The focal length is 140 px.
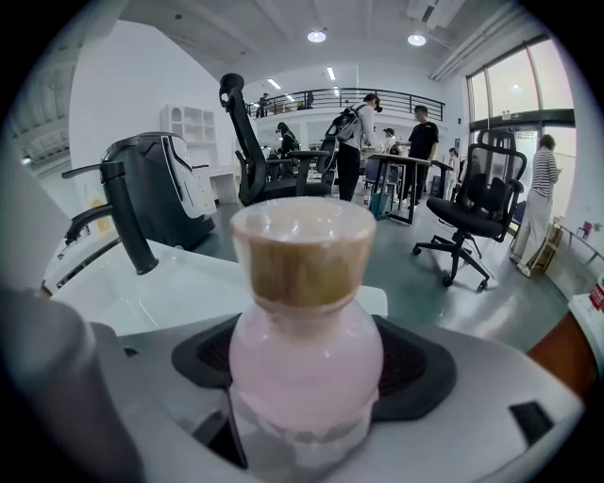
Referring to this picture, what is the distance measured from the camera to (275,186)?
0.807 m

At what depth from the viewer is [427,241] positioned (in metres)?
1.195

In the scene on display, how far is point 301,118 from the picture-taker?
4.324 m

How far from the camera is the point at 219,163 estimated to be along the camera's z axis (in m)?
2.320

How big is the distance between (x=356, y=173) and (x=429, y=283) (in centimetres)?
128.3

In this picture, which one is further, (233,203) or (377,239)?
(233,203)

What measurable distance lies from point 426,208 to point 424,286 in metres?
2.306

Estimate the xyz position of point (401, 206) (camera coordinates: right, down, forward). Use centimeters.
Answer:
(145.3, -57.1, 186.8)

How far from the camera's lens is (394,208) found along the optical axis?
6.624 ft

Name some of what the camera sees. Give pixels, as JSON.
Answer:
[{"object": "bottle", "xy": [305, 344]}]

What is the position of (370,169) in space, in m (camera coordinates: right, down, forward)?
(1.010, -1.156, 1.941)

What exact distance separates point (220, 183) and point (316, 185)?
2548mm

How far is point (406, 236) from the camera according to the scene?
128.3 centimetres

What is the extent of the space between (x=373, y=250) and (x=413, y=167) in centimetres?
112.6

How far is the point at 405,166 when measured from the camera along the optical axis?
1486 mm

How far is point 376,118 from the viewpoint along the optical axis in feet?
12.100

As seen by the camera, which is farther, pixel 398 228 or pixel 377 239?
pixel 398 228

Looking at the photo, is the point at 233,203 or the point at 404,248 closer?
the point at 404,248
